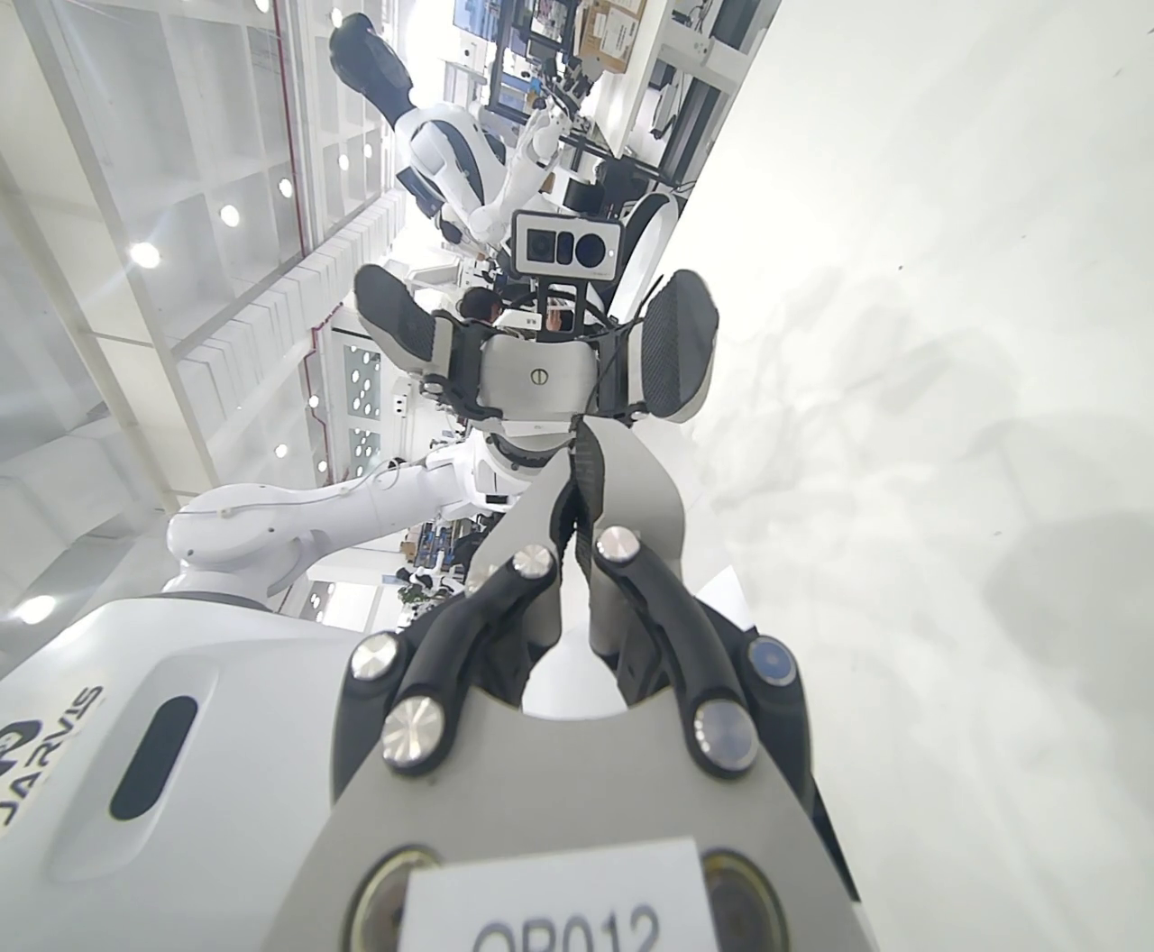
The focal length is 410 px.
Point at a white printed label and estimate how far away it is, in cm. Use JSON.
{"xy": [638, 897], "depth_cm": 4.4}
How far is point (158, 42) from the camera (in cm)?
258.4
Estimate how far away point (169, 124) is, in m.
2.81
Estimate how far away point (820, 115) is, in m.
0.28
